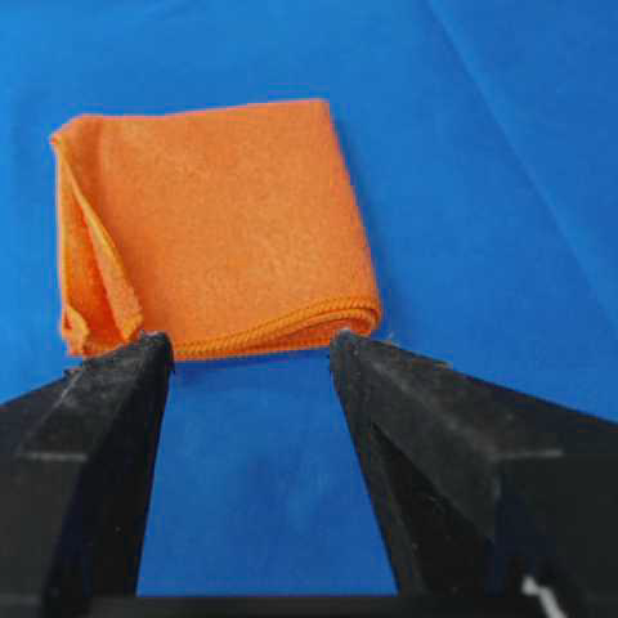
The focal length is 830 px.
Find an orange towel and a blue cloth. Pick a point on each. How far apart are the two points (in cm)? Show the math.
Orange towel: pixel (210, 225), depth ≈ 40.3 cm
Blue cloth: pixel (473, 108), depth ≈ 44.8 cm
Gap across the image ≈ 15.7 cm
Depth gap = 44.8 - 40.3 = 4.5 cm
Total distance = √(gap across the image² + depth gap²) = √(15.7² + 4.5²) = 16.3 cm
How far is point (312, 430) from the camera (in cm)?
35.0
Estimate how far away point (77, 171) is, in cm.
41.5
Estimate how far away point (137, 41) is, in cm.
50.3
